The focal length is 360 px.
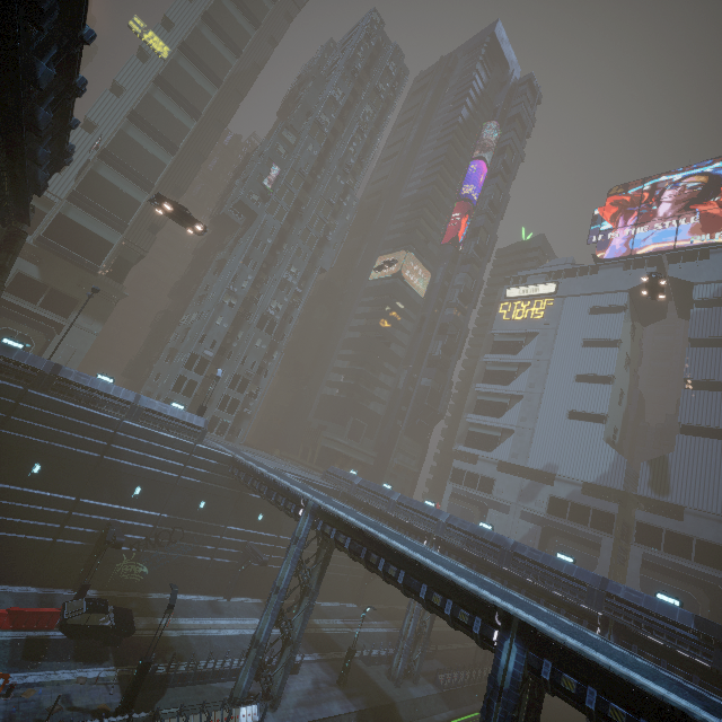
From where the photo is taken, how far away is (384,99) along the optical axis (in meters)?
64.1

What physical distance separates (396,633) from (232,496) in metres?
24.7

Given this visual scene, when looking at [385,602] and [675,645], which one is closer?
[675,645]

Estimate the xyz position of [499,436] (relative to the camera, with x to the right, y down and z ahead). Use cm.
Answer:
(2302, 1249, 6012)

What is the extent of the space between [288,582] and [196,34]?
62268 mm

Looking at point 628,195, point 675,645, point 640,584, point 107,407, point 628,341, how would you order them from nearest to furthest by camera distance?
1. point 675,645
2. point 107,407
3. point 640,584
4. point 628,341
5. point 628,195

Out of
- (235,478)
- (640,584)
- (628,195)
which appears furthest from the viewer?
(628,195)

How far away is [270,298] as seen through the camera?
50344mm

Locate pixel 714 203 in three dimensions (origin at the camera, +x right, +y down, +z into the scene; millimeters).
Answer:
(52107, -23186, 53188)

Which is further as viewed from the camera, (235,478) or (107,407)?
(235,478)

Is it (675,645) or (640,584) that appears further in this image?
(640,584)

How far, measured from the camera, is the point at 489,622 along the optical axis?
579 inches

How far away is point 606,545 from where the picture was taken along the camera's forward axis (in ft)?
145

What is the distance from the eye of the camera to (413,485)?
69.8 metres

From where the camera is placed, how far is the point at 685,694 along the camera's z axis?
36.3 feet

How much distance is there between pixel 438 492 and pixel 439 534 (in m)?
50.4

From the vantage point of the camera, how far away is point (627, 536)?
162ft

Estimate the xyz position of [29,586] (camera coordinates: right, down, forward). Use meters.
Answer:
(-22.41, 15.24, 24.44)

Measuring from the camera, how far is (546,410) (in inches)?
2215

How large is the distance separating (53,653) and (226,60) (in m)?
63.3

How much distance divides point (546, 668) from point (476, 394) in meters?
59.4

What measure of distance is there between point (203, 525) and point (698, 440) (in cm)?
5519

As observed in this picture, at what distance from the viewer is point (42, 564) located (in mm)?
24828
